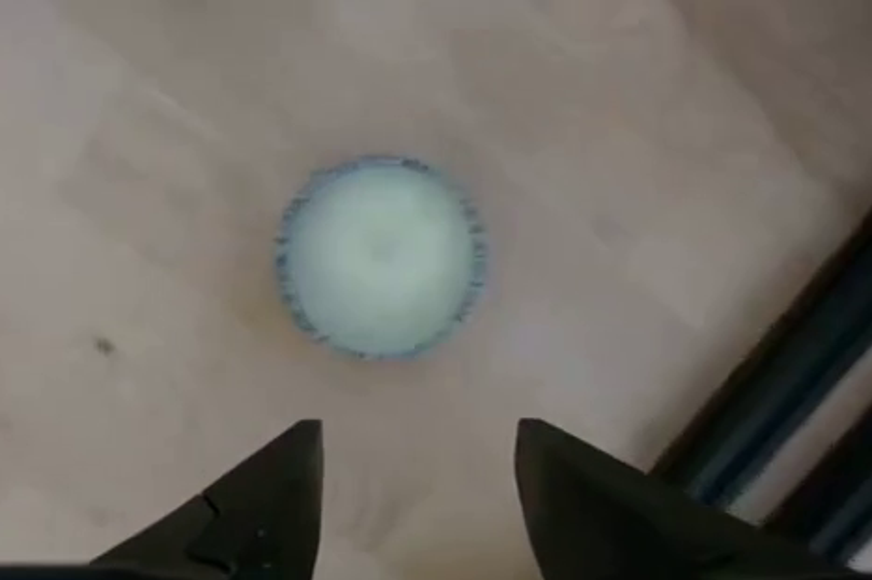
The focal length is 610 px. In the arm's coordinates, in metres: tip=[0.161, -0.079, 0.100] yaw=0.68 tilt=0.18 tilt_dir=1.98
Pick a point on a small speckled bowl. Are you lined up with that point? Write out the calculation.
Small speckled bowl: at (303, 319)
Going straight down, the gripper lands at: (382, 355)
Offset right in the image ≈ -0.023 m
Offset up in the image ≈ 0.011 m
Image right, in the arm's axes = (cos(yaw), sin(yaw)) = (cos(0.68), sin(0.68)) = (0.778, 0.629)
Image up, in the arm's axes = (-sin(yaw), cos(yaw)) = (-0.629, 0.778)
Move = offset right × image right + offset up × image up = -0.023 × (0.778, 0.629) + 0.011 × (-0.629, 0.778) = (-0.025, -0.006) m
New position = tip + move = (0.161, -0.079) + (-0.025, -0.006) = (0.136, -0.085) m
Length of the move = √((-0.025)² + (-0.006)²) = 0.026 m
Lined up (within 0.02 m)? 0.026 ≥ 0.02, so no
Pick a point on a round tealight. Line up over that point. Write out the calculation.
Round tealight: at (381, 248)
Going straight down, the gripper lands at: (382, 355)
Offset right in the image ≈ 0.000 m
Offset up in the image ≈ 0.031 m
Image right, in the arm's axes = (cos(yaw), sin(yaw)) = (cos(0.68), sin(0.68)) = (0.778, 0.629)
Image up, in the arm's axes = (-sin(yaw), cos(yaw)) = (-0.629, 0.778)
Move = offset right × image right + offset up × image up = 0.000 × (0.778, 0.629) + 0.031 × (-0.629, 0.778) = (-0.019, 0.024) m
New position = tip + move = (0.161, -0.079) + (-0.019, 0.024) = (0.142, -0.055) m
Length of the move = √((-0.019)² + 0.024²) = 0.031 m
Already lined up (within 0.02 m)? 0.031 ≥ 0.02, so no
